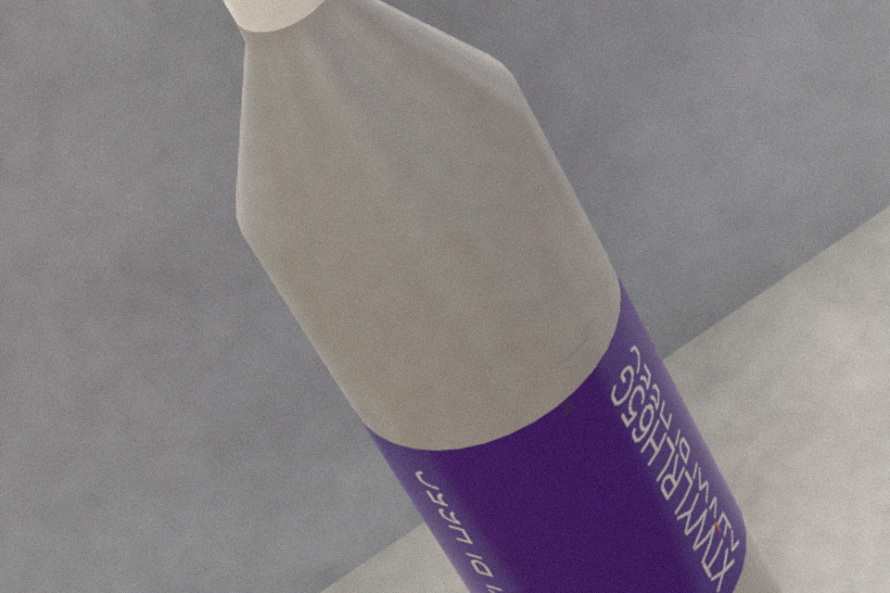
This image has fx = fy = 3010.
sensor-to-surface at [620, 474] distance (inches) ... 34.9
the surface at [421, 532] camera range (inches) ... 42.1
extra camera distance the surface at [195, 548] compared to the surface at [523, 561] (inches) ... 5.4
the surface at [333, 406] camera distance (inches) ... 40.5
